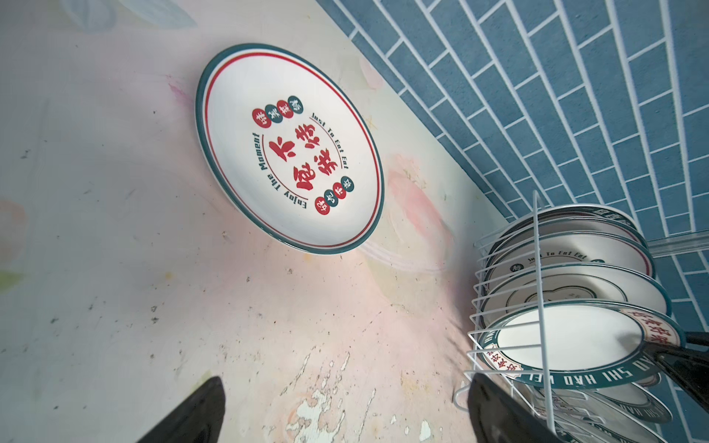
**Would the small plate at <569, 280> be to the left of the fingers in this picture? Write 1 for yes and 0 for no.**
0

**Looking at the image, are the gripper's fingertips to the left or to the right of the dish rack at <476, 333>?**
Left

**Does a forward translation of 400 millimeters leave the gripper's fingertips short of the point level with the dish rack at <476, 333>? Write 1 for yes and 0 for no.**
0

